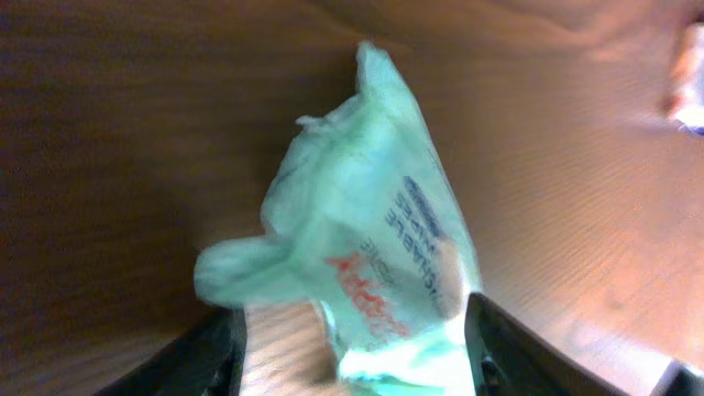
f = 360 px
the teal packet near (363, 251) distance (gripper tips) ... 21 mm
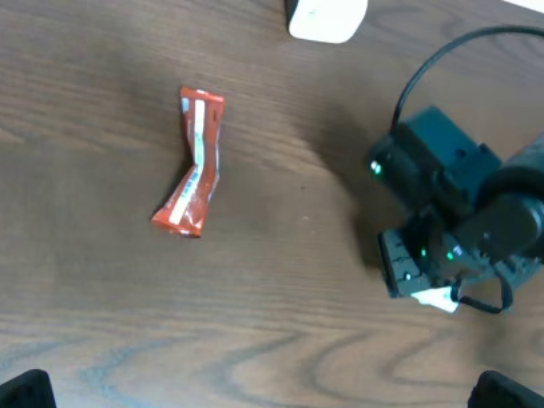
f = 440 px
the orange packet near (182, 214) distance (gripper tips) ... 350 mm
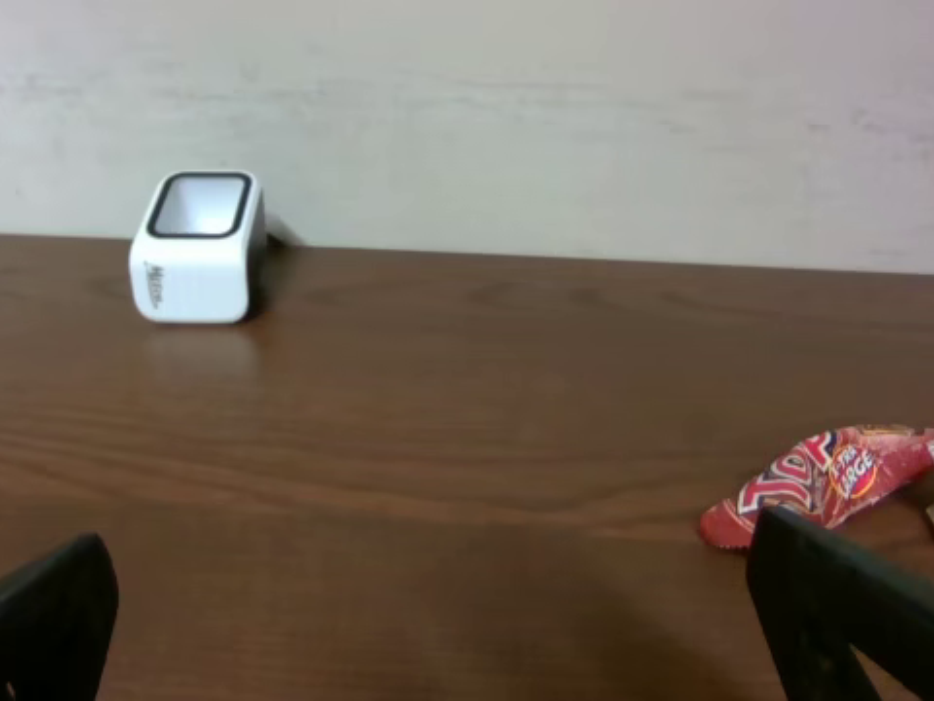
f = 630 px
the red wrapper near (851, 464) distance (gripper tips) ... 321 mm
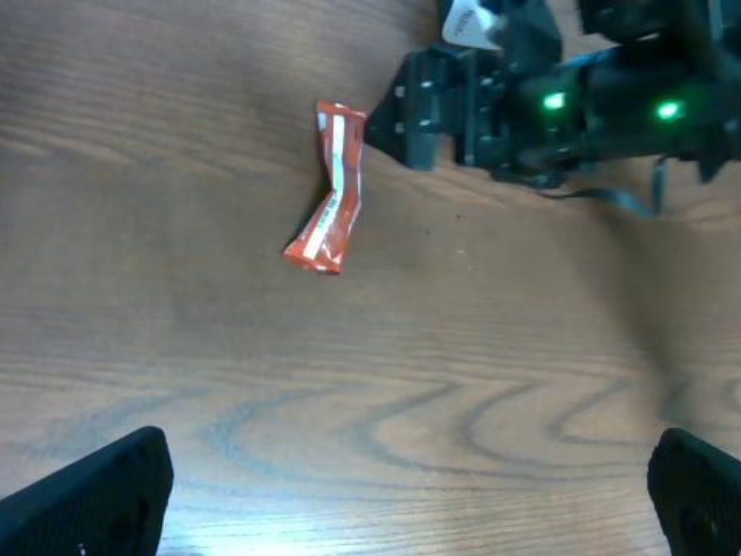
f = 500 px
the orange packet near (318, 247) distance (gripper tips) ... 350 mm
